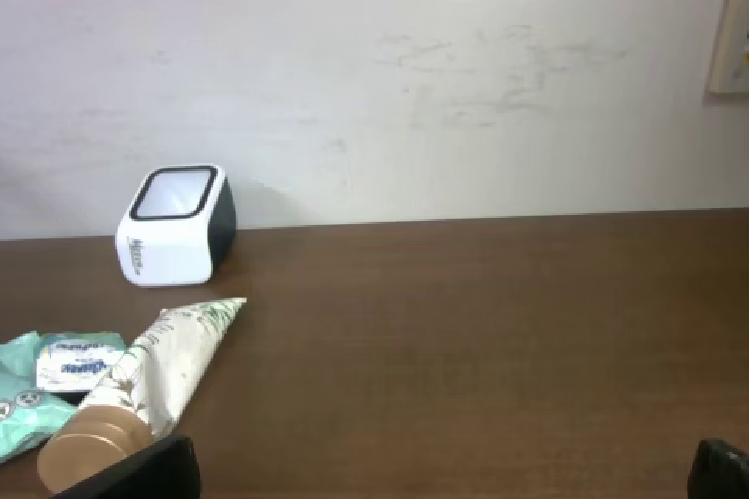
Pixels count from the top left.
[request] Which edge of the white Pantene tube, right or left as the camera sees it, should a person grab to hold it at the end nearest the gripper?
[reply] Right
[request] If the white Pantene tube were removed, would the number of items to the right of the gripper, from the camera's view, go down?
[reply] No
